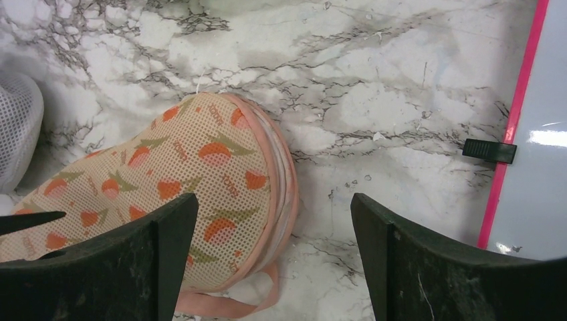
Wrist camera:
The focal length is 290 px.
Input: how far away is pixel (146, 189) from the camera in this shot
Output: Depth: 0.263 meters.
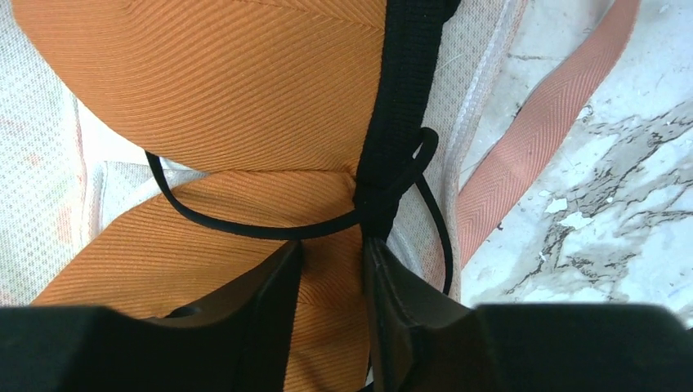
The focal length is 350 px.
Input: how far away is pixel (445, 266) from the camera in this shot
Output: Depth: 0.159 meters.
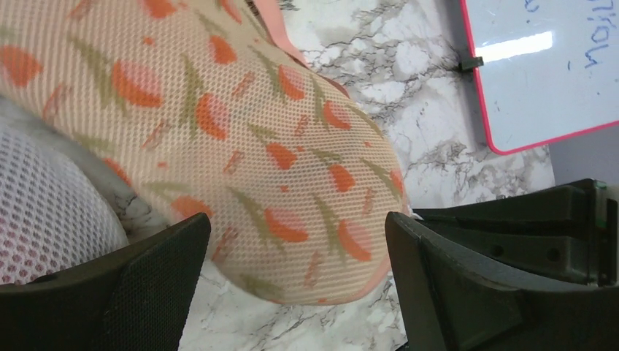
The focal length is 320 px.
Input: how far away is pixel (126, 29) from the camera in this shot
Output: Depth: 0.173 meters.
